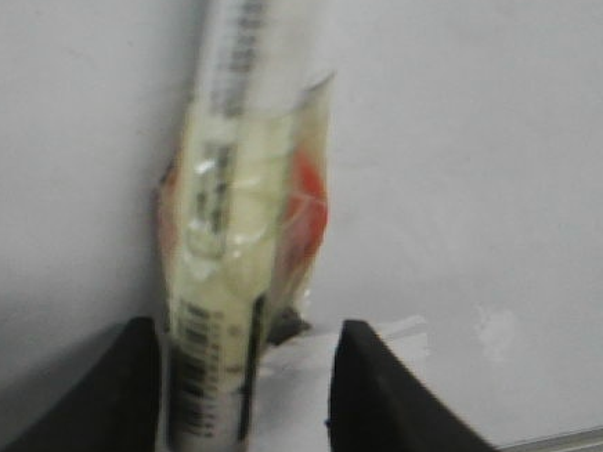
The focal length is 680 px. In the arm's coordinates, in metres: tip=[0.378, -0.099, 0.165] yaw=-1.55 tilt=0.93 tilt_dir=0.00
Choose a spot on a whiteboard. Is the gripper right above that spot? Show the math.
Whiteboard: pixel (4, 18)
Where the gripper would land: (247, 368)
Offset right in the picture ≈ -0.038 m
Offset up in the picture ≈ 0.037 m
Picture right, in the arm's axes = (cos(yaw), sin(yaw)) = (cos(-1.55), sin(-1.55)) = (0.021, -1.000)
Picture up, in the arm's axes = (-sin(yaw), cos(yaw)) = (1.000, 0.021)
Move = offset right × picture right + offset up × picture up = -0.038 × (0.021, -1.000) + 0.037 × (1.000, 0.021) = (0.036, 0.039) m
Goal = tip + move = (0.378, -0.099) + (0.036, 0.039) = (0.414, -0.060) m
Length of the move = √(0.036² + 0.039²) = 0.053 m
Lined up (within 0.02 m)? 0.053 ≥ 0.02, so no
